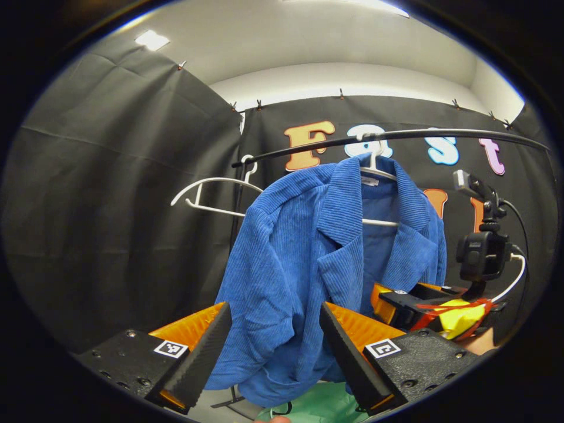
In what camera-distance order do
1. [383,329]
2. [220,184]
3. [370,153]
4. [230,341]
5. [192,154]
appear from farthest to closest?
[220,184], [192,154], [370,153], [230,341], [383,329]

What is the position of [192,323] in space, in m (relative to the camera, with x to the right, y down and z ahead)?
(-0.060, 0.085, 0.094)

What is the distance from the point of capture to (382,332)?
0.079 m

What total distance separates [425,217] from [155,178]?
0.794 metres

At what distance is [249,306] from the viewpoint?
208 mm

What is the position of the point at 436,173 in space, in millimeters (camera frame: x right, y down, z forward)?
(690, -195, 607)

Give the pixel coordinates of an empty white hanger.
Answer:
[215,190]

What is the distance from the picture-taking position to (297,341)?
223 mm

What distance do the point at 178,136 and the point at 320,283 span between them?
2.689 feet

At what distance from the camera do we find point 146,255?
0.520m

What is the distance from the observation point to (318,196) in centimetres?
26.0

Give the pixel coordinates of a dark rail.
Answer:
[433, 133]

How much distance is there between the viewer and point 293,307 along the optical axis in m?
0.227

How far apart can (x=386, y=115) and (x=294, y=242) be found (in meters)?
0.977

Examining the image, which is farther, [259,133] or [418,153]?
[259,133]

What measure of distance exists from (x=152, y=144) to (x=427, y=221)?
0.851 meters

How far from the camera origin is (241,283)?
0.219 meters

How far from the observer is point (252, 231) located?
231mm

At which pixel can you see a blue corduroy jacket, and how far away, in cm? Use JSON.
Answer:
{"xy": [308, 259], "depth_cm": 25.2}

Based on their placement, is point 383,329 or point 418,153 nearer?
point 383,329
